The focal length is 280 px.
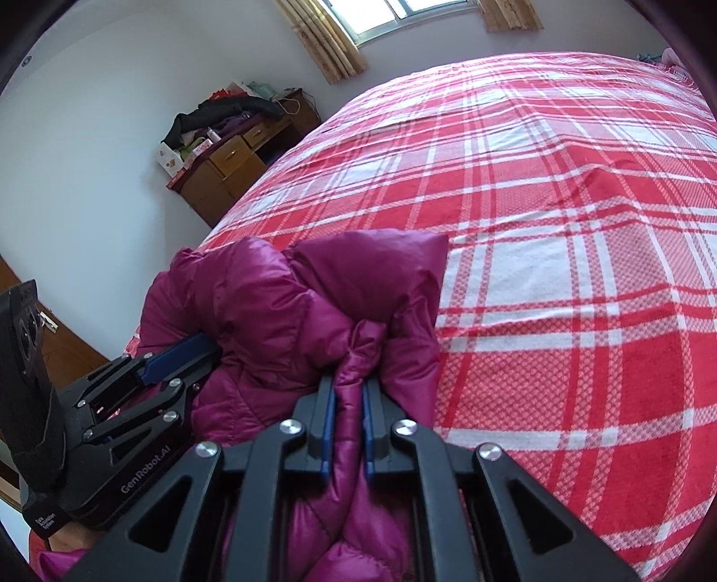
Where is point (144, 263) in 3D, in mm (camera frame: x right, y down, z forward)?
(-1370, -275, 1417)

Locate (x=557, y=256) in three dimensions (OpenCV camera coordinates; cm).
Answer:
(11.9, -2.8, 12.3)

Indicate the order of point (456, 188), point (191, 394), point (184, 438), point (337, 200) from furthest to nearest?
1. point (337, 200)
2. point (456, 188)
3. point (191, 394)
4. point (184, 438)

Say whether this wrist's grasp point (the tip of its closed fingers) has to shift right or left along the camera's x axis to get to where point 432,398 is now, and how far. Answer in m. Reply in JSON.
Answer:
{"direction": "right", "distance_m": 0.032}

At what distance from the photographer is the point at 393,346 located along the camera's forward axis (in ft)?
0.37

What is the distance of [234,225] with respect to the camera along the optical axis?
410 mm

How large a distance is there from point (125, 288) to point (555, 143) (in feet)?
6.59

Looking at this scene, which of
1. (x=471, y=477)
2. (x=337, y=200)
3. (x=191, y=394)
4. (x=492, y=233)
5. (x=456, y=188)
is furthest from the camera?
(x=337, y=200)

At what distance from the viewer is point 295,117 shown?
1.69 metres

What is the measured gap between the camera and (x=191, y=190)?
1.49 meters

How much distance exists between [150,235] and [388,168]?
183.1 centimetres

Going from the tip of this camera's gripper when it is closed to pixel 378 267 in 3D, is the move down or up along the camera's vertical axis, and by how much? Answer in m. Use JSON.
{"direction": "up", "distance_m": 0.053}

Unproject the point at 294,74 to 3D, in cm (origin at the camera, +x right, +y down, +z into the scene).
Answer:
(-45.4, -181.6, 156.0)

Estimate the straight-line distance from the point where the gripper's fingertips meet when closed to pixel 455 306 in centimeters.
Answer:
6.8

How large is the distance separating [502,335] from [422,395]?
0.05 m

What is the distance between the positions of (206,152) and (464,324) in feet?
5.33

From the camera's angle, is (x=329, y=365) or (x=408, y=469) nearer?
(x=408, y=469)

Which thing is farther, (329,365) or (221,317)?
(221,317)

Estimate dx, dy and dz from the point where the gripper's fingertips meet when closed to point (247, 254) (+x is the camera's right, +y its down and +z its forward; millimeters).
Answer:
(-57, -63, 8)

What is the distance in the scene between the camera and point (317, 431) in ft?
0.27

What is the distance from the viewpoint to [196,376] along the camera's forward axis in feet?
0.46

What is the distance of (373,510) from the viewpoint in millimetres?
80

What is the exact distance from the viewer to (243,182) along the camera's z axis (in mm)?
1427

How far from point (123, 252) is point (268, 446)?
6.312 feet

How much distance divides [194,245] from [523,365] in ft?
6.76

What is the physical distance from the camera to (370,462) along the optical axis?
7.4cm
